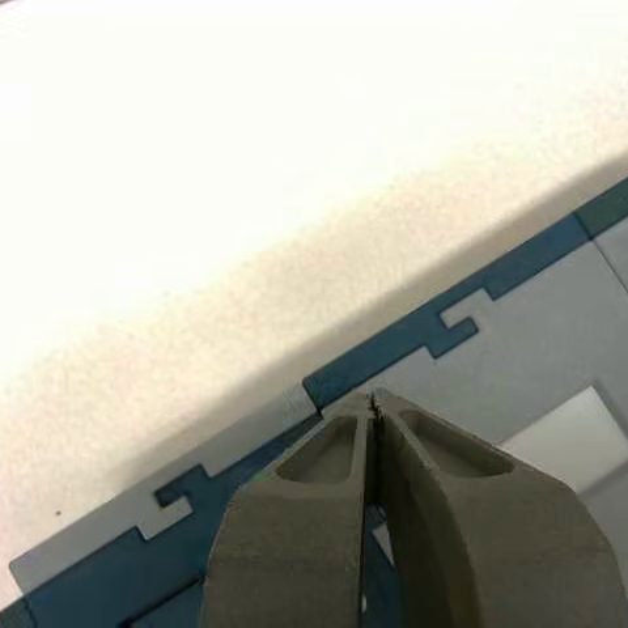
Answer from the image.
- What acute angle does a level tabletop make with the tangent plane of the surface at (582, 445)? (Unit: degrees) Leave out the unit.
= 0
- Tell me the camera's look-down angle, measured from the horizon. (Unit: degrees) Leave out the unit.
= 83
